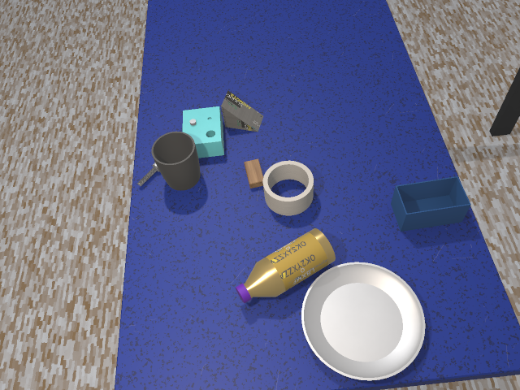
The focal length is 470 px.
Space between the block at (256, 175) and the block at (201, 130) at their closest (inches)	2.1 inches
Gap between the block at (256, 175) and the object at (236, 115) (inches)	3.4 inches
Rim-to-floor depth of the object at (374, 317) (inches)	0.6 inches
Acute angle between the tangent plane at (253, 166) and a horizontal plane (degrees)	0°
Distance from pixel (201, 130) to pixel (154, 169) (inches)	4.9 inches
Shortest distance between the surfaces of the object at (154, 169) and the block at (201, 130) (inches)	2.1 inches
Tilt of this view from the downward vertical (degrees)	35°
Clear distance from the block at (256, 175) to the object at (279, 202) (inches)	0.2 inches
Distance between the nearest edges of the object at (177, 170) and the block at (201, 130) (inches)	0.2 inches
